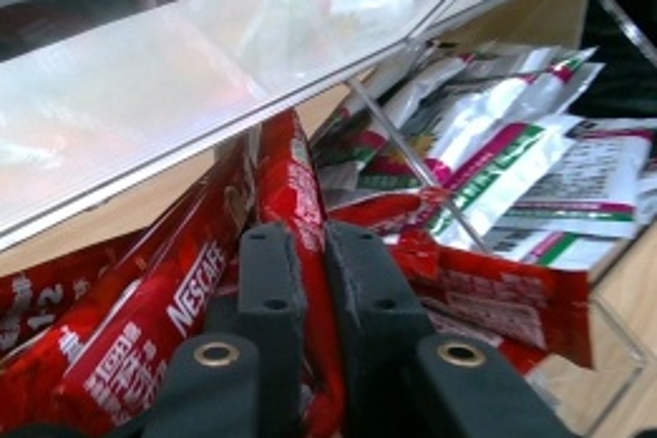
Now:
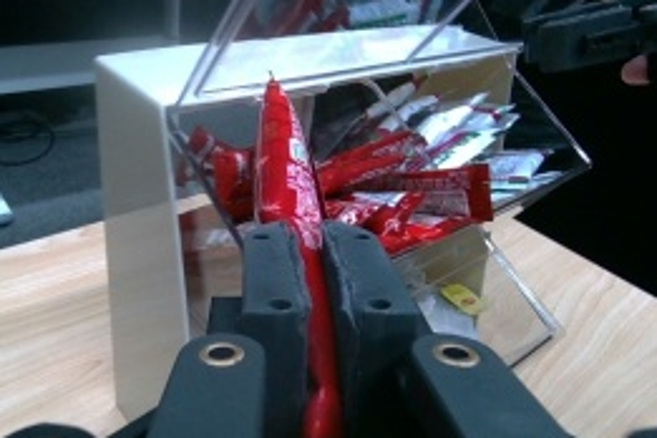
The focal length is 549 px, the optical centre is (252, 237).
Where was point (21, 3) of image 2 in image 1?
out of view
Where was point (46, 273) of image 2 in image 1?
out of view
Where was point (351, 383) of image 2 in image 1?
on the gripper
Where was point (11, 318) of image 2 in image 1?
out of view
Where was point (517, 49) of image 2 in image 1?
out of view
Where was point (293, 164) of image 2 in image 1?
moved
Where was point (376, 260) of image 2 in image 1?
on the gripper
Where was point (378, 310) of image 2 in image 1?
on the gripper
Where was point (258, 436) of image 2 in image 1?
on the gripper
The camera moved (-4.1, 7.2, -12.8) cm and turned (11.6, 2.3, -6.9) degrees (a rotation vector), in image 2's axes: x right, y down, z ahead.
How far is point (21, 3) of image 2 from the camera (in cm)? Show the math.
In image 1: out of view, so can't triangulate
Depth: about 181.3 cm
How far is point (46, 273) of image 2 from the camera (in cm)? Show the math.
In image 1: out of view, so can't triangulate
Depth: about 50.1 cm
